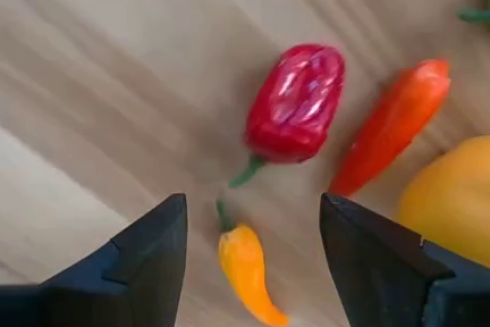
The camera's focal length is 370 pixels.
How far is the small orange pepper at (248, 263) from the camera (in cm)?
14.4
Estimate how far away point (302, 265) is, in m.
0.151
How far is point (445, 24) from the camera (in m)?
0.114
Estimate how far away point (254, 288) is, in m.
0.143
